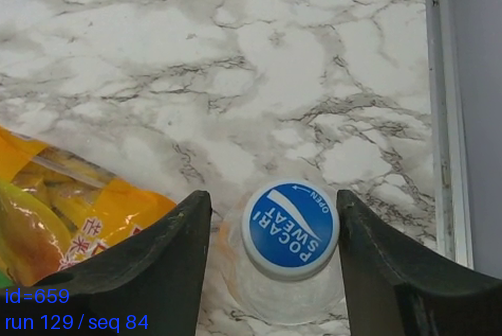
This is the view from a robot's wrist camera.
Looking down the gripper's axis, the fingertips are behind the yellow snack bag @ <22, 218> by 0.044 metres.
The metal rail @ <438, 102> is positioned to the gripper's right.
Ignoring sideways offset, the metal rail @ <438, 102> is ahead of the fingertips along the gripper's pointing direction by 0.199 metres.
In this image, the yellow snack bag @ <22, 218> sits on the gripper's left.
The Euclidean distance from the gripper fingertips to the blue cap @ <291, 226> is 0.028 metres.
